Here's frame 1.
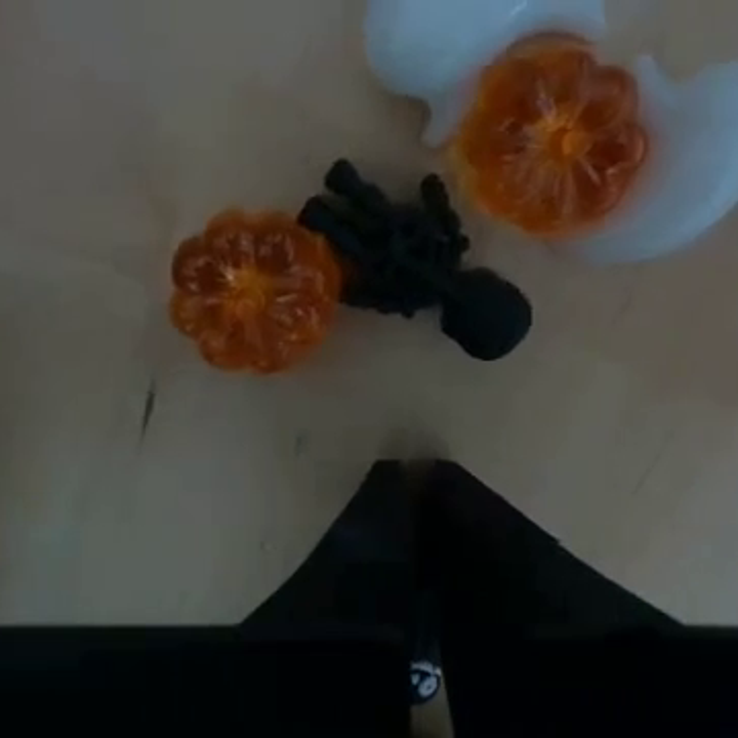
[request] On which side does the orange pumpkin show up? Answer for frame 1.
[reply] left
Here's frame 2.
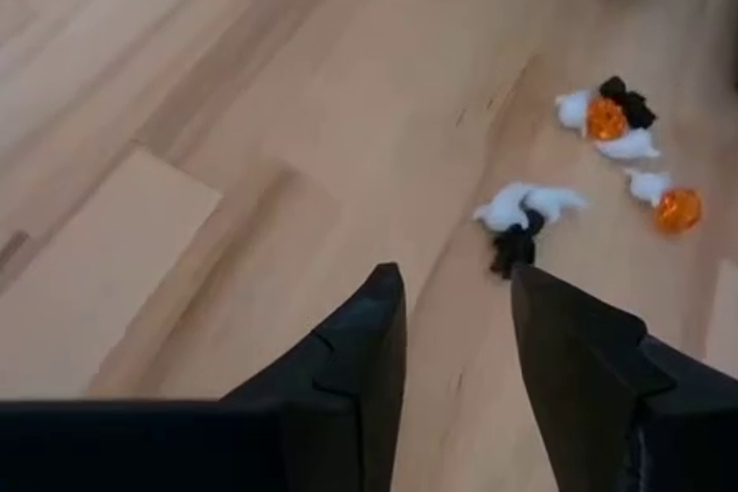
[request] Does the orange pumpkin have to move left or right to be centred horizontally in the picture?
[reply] left
